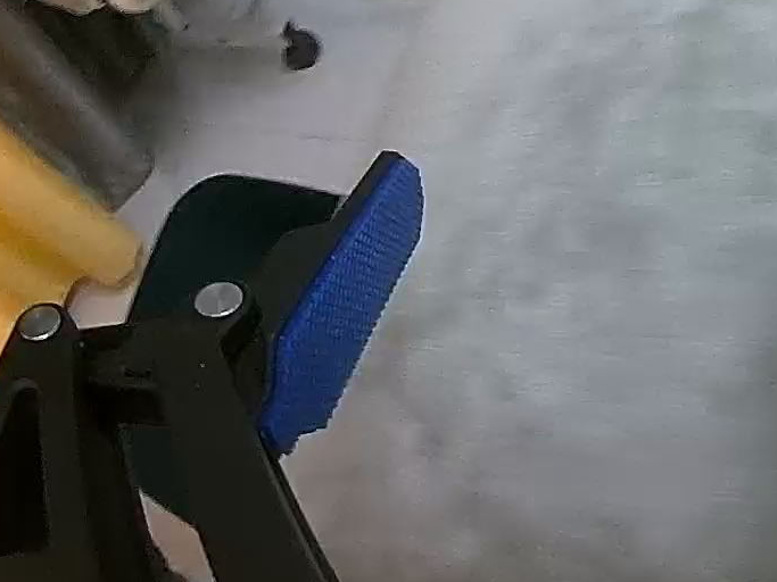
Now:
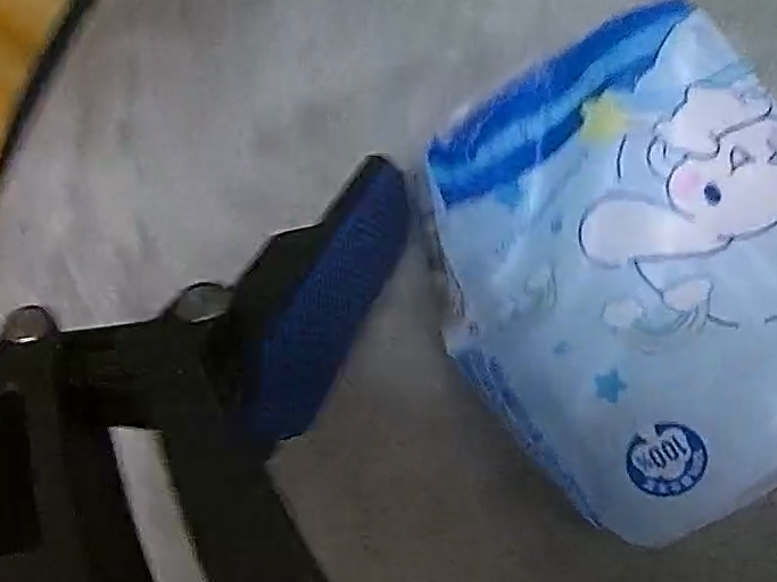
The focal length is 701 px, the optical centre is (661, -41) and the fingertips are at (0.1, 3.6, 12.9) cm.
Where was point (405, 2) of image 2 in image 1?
out of view
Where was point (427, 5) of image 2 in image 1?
out of view
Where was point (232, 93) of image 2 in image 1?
[647, 365]
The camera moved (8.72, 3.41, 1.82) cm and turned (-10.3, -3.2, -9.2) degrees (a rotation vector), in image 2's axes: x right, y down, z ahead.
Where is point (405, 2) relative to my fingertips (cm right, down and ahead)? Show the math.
Match in image 1: out of view, so can't triangulate
Depth by eye ≈ 14.0 cm
Right of the camera ≈ -5.4 cm
Down from the camera ≈ 0.9 cm
From the fingertips = (right, down, depth) − fingertips = (-5.4, 0.9, 14.0) − (0.1, 3.6, 12.9) = (-5.5, -2.7, 1.1) cm
Would the fingertips close on that exact spot? no
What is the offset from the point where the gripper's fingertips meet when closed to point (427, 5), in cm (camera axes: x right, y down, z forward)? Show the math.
Match in image 1: out of view, so can't triangulate
Depth by eye ≈ 13.9 cm
Right of the camera ≈ -4.8 cm
Down from the camera ≈ 0.9 cm
From the fingertips = (right, down, depth) − fingertips = (-4.8, 0.9, 13.9) − (0.1, 3.6, 12.9) = (-4.9, -2.7, 1.0) cm
Would the fingertips close on that exact spot? no
